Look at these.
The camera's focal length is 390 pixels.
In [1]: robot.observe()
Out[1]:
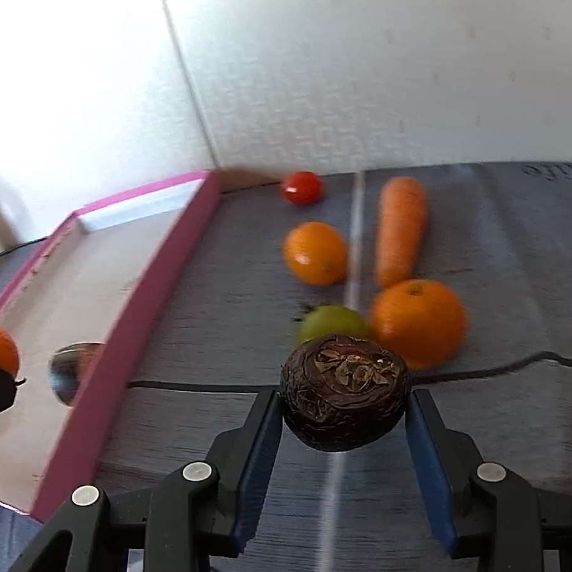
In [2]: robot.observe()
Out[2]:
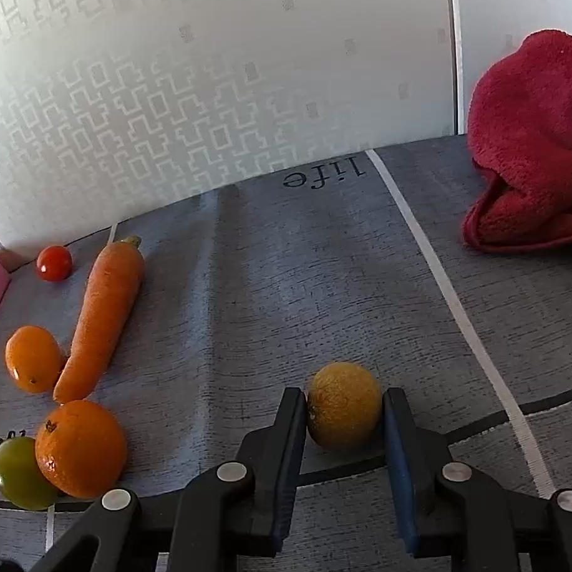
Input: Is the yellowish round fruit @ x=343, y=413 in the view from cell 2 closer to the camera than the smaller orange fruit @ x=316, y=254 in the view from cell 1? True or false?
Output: true
